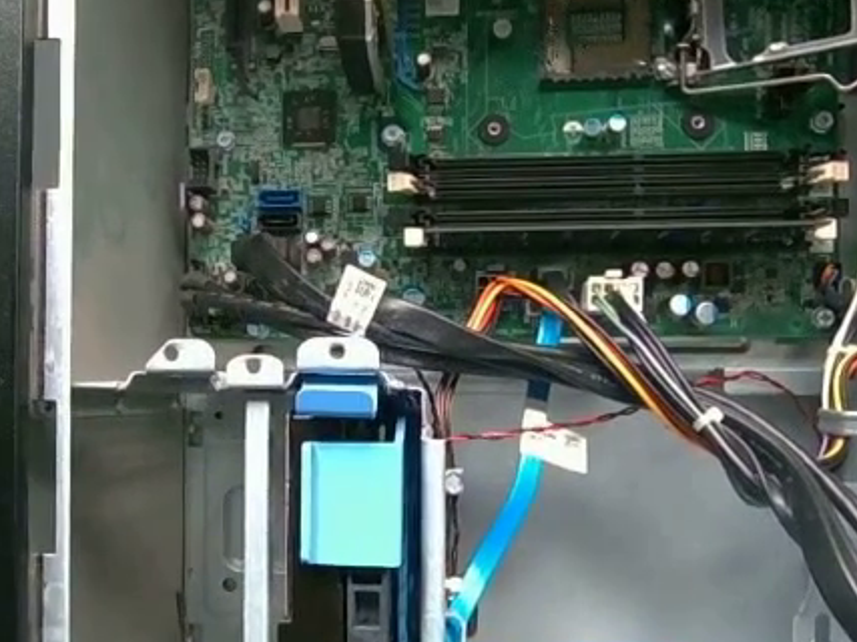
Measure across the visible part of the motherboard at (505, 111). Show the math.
Real span ≈ 24.5 cm
Edges: (190, 102), (840, 122)
Apparent span = √((840 - 190)² + (122 - 102)²) = 650 px
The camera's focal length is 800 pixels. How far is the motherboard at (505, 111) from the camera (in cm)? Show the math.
Distance from the camera = focal length × real span / apparent span = 800 × 24.5 / 650 = 30.2 cm
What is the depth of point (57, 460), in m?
0.17
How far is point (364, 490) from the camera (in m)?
0.17
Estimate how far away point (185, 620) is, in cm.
32.5
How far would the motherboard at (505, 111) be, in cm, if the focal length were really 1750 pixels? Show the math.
Distance from the camera = focal length × real span / apparent span = 1750 × 24.5 / 650 = 66.0 cm
